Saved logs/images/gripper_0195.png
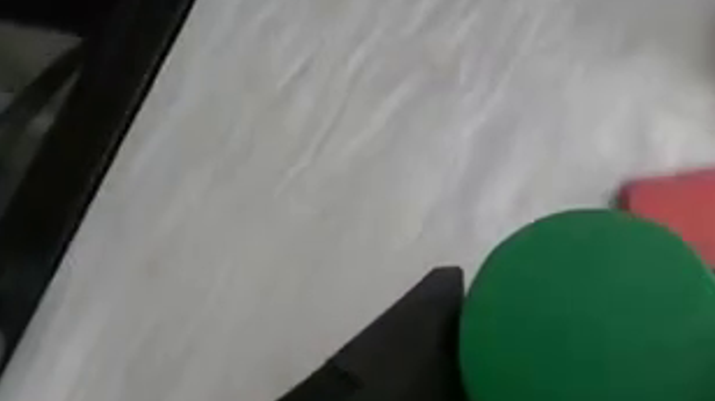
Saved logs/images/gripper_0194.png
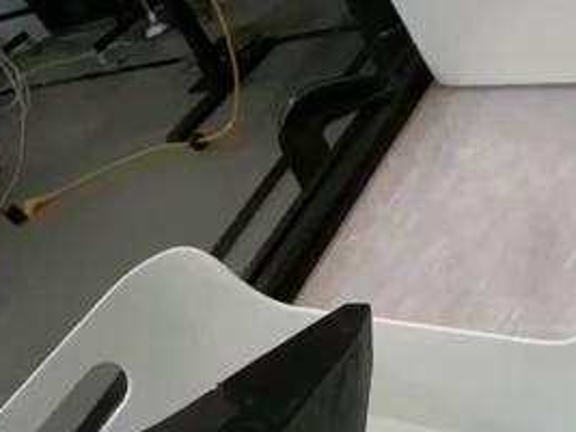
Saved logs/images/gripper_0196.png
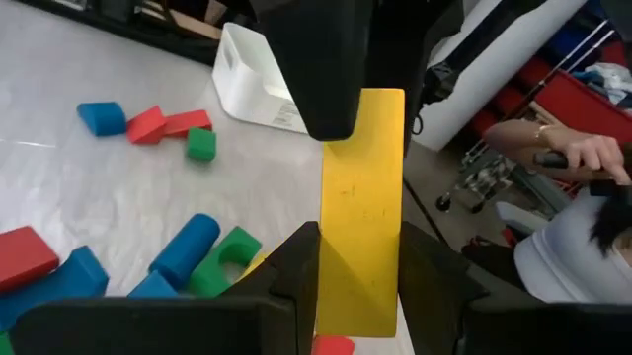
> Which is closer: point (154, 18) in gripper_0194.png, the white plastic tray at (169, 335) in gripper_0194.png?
the white plastic tray at (169, 335) in gripper_0194.png
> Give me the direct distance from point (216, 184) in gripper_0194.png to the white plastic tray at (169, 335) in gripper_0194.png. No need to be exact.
1987 mm
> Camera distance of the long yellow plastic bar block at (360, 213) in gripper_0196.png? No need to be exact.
98 mm
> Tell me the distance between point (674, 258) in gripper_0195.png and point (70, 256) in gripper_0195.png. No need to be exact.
185 mm
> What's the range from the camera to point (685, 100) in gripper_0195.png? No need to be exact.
202 mm
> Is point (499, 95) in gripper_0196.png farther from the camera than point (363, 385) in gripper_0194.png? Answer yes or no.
yes
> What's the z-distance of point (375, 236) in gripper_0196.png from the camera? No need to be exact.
97 mm
